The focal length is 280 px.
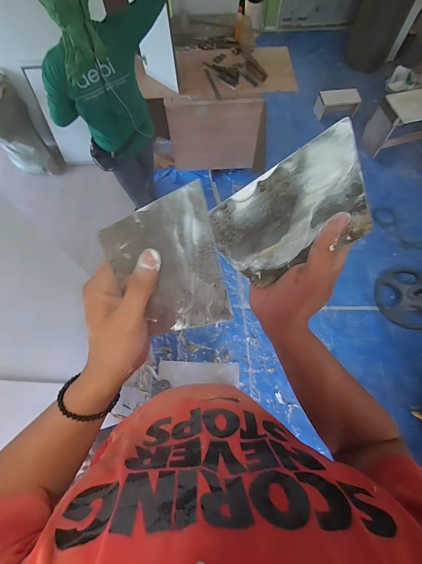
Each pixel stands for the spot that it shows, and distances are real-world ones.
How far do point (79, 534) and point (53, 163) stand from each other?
9.016 ft

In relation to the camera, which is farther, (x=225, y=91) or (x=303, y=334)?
(x=225, y=91)

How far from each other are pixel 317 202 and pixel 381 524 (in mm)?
266

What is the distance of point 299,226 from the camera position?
25.5 cm

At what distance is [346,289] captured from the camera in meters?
2.073

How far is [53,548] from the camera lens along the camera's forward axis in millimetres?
197

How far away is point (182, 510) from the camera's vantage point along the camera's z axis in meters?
0.223

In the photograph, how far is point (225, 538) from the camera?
200 millimetres

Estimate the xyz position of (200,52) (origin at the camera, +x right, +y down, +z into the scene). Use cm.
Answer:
(-7.4, -156.2, 192.8)

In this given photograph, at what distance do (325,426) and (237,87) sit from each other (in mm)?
2071

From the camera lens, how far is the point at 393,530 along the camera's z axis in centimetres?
22.3

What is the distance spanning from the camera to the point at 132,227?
0.820ft

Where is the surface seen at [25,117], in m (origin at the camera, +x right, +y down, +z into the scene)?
(-1.465, -1.299, 2.233)

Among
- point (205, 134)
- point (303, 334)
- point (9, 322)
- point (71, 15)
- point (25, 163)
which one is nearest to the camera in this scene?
point (303, 334)

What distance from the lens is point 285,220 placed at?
0.834 ft

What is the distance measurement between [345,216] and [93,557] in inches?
12.09

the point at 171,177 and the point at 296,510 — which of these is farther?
the point at 171,177

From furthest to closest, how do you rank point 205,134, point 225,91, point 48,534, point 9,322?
point 205,134, point 225,91, point 9,322, point 48,534

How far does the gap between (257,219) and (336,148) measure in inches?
3.22

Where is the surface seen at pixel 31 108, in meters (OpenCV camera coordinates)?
(-1.397, -1.350, 2.204)

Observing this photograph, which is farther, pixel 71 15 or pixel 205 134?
pixel 205 134

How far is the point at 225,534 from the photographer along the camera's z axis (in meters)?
0.203

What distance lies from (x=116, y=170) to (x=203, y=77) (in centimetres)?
81.5
